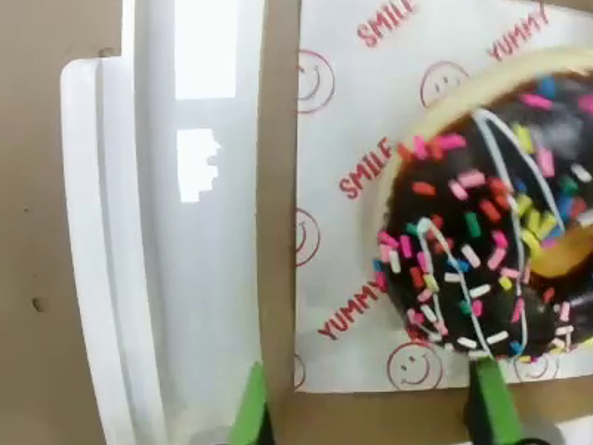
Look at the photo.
In this image, the depth of pixel x=93, y=191 is roughly thirteen centimetres.
In camera coordinates, pixel x=351, y=318 has a depth of sixteen centimetres.
The distance from the camera to pixel x=303, y=416 is sixteen centimetres.
Of pixel x=49, y=324 and pixel x=235, y=6, nearest the camera position is pixel x=235, y=6.
Looking through the camera, pixel x=274, y=73 is about thirteen centimetres away.
